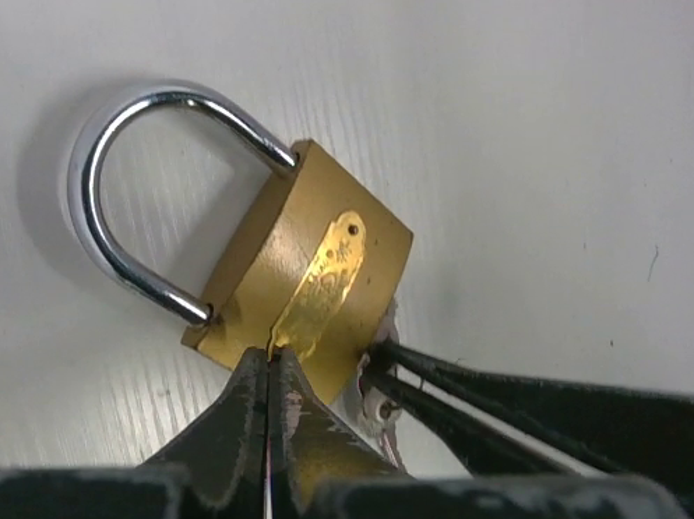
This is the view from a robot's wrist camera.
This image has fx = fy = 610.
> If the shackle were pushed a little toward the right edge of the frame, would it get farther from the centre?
no
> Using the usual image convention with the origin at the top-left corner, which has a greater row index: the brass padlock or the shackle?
the brass padlock
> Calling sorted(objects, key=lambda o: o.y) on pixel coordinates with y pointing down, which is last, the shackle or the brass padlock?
the brass padlock
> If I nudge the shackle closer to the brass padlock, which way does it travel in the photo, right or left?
right
